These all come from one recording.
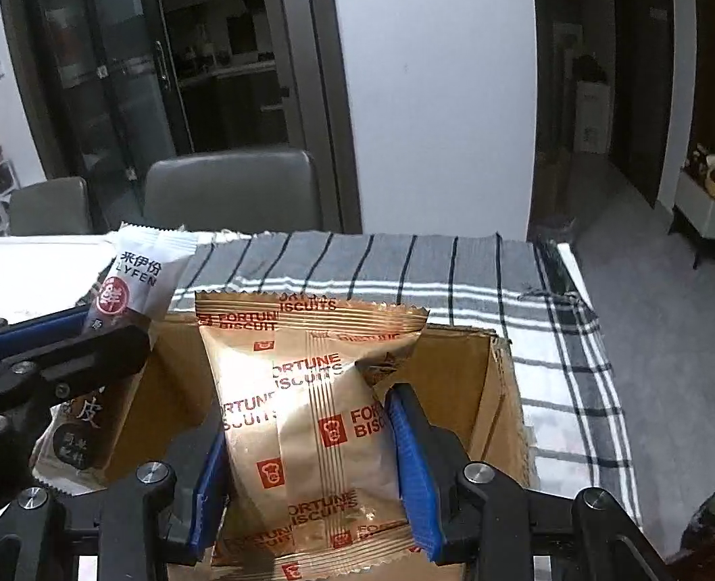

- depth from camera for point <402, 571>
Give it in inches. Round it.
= 9
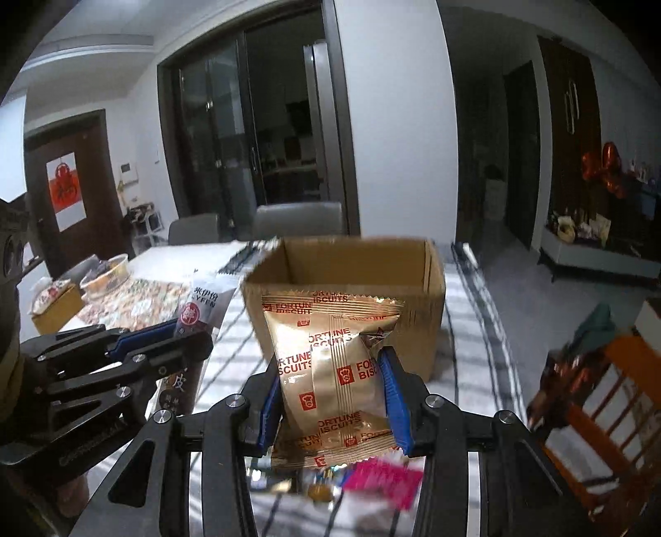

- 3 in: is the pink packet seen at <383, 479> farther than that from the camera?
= yes
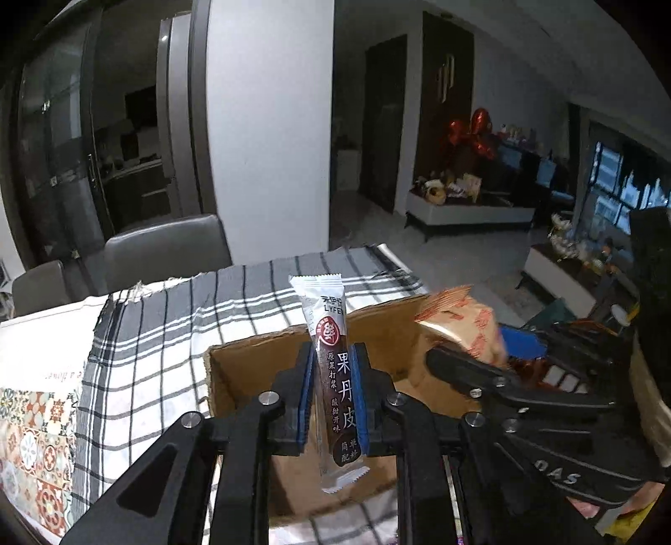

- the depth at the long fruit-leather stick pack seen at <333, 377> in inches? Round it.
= 4
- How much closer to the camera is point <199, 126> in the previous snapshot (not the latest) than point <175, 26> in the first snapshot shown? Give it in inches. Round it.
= 59
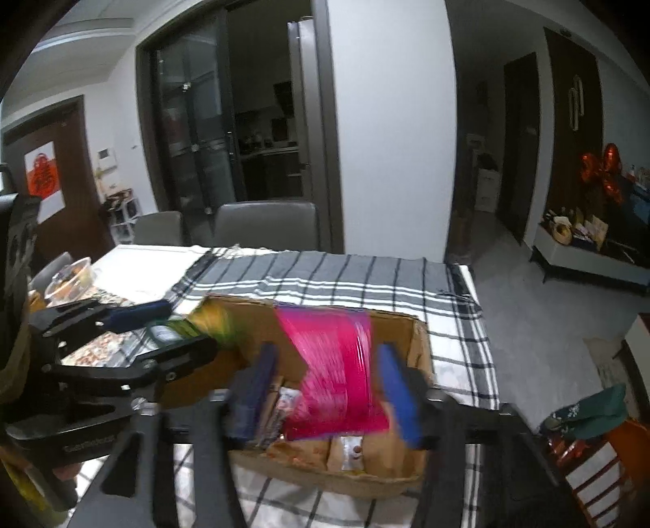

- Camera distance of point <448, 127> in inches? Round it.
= 37
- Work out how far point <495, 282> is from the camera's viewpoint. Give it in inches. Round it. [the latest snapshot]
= 64
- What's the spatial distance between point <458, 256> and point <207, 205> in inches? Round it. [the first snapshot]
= 17
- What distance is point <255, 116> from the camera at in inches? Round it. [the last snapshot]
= 121
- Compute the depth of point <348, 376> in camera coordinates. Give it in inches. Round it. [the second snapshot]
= 4
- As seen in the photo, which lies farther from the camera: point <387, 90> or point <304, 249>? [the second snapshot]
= point <387, 90>
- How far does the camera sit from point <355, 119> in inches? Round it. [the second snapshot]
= 47
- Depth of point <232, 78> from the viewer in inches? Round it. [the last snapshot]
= 105
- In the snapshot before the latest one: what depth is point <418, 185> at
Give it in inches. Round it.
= 87
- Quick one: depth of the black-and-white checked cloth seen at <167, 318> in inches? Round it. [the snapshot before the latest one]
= 17
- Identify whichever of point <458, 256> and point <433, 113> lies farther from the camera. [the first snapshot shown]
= point <433, 113>
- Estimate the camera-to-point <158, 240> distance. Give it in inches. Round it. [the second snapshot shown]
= 75
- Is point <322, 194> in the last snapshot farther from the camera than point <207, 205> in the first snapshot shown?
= yes
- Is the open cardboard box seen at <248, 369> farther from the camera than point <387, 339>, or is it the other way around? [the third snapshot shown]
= point <387, 339>
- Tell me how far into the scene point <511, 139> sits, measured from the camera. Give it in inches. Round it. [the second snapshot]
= 89
